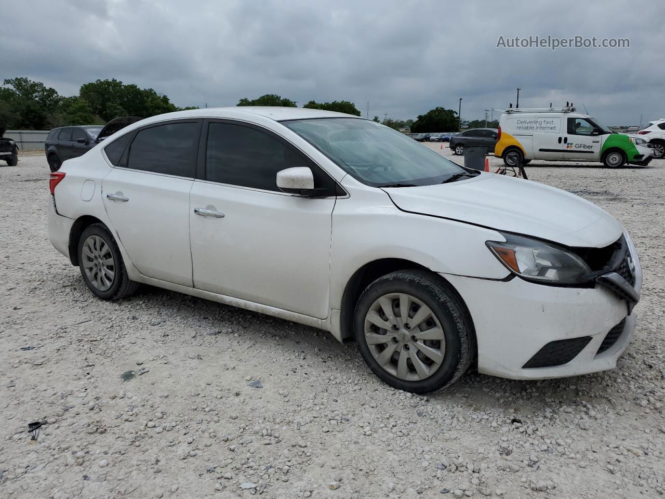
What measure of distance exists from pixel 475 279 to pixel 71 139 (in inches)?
623

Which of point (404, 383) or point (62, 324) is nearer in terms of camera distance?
point (404, 383)

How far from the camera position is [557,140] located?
18484 millimetres

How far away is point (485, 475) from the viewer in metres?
2.48

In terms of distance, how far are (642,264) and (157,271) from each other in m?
4.85

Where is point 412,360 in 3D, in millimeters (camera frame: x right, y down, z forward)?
(447, 620, 3059)

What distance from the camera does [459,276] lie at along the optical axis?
2.81 meters

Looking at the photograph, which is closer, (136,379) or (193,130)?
(136,379)

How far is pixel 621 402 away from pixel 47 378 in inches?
134

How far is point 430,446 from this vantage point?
8.87ft

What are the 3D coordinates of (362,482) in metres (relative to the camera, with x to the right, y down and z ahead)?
(0.14, 1.04, 2.45)

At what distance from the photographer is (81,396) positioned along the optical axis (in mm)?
3195

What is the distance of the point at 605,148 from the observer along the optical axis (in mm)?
18250

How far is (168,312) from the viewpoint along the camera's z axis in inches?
180

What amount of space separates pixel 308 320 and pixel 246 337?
0.75 meters

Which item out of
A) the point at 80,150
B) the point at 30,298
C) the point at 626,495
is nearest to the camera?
the point at 626,495

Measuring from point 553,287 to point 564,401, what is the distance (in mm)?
819

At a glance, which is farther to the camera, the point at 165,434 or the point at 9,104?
the point at 9,104

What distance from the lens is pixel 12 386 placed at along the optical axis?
3334mm

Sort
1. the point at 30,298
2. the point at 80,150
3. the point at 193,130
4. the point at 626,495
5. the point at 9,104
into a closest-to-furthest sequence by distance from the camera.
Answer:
the point at 626,495 → the point at 193,130 → the point at 30,298 → the point at 80,150 → the point at 9,104

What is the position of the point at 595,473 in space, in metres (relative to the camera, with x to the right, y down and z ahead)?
(1.18, 1.00, 2.46)

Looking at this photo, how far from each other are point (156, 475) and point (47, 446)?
647mm

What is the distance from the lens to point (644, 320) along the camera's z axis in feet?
13.6
